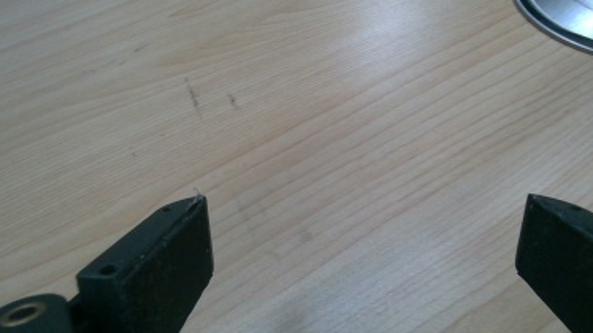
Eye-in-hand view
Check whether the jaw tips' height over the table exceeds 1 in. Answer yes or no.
Yes

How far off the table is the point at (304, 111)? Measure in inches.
0

